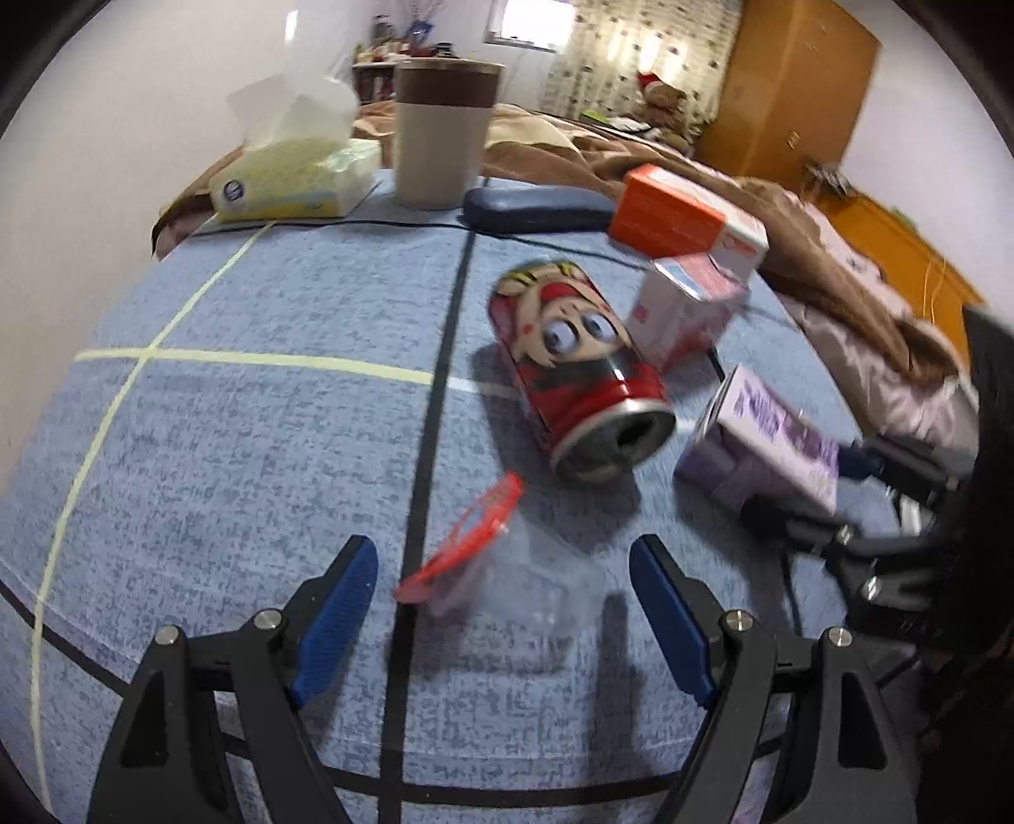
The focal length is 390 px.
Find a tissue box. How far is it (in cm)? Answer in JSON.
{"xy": [298, 172], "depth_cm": 21.4}
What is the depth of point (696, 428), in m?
0.17
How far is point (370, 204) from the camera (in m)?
0.27
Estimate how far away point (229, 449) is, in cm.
12.6
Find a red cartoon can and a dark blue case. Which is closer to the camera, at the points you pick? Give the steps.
Red cartoon can: at (577, 362), depth ≈ 12.1 cm
Dark blue case: at (539, 210), depth ≈ 26.2 cm
Comparison: 12.1 < 26.2
Answer: red cartoon can
